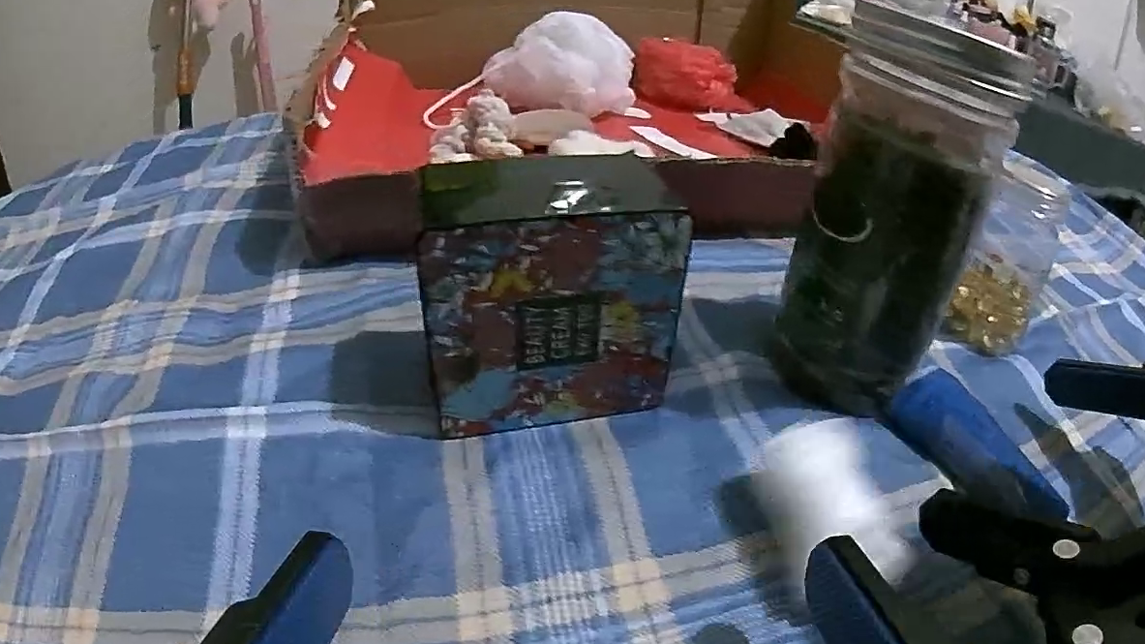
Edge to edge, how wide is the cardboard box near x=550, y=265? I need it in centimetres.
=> About 6.6 cm across.
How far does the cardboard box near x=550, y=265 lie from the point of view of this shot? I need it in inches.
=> About 5.5 in from the camera.
